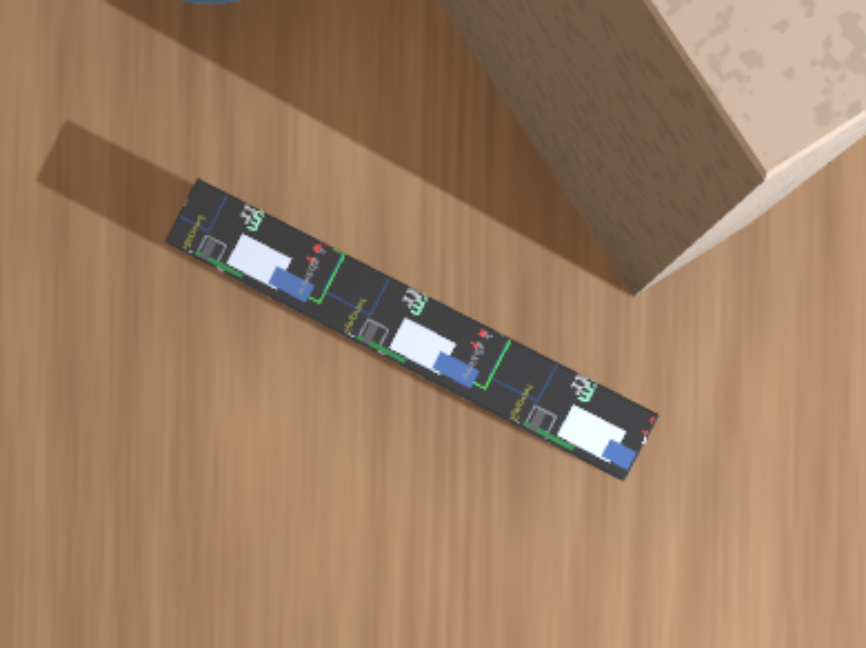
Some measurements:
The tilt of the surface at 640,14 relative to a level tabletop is 89 deg.
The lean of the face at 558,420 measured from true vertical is 90 deg.
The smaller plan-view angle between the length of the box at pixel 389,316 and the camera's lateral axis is 28 deg.
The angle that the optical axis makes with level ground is 85 deg.
